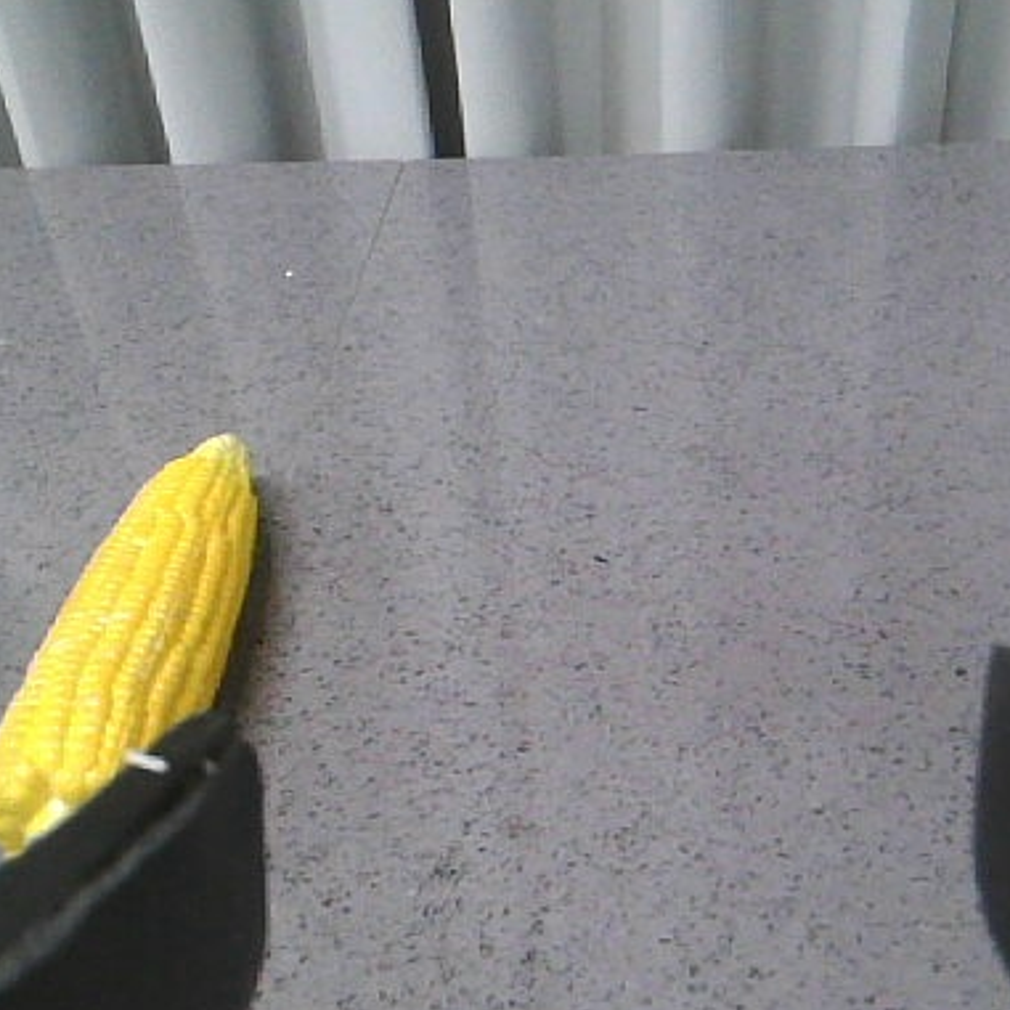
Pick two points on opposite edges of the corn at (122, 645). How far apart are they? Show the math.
True size ~ 4.9 cm
Edges: (62, 611), (214, 698)
Size in pixels = sqrt((214 - 62)**2 + (698 - 611)**2) = 175 px
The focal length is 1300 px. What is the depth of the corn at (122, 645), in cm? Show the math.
Depth = focal length * true size / size in pixels = 1300 * 4.9 / 175 = 36.4 cm
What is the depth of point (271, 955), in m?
0.335
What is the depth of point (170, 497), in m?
0.426
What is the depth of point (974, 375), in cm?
54.4
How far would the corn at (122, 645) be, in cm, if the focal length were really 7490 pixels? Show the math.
Depth = focal length * true size / size in pixels = 7490 * 4.9 / 175 = 209.7 cm
